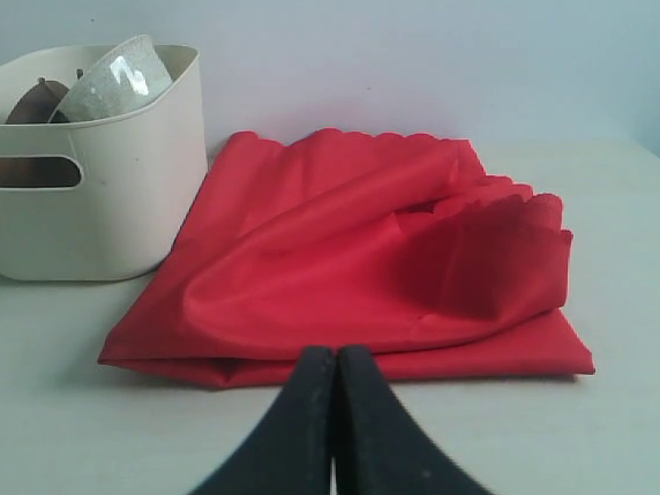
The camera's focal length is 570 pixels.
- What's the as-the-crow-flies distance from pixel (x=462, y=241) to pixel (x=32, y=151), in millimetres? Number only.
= 313
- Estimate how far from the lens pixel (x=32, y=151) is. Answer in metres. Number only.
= 0.405
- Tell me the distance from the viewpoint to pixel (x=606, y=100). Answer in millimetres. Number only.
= 687
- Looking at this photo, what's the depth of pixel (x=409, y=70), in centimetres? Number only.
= 65.8
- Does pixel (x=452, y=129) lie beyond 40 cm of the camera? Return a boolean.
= True
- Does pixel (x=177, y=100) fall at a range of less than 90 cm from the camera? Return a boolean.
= True
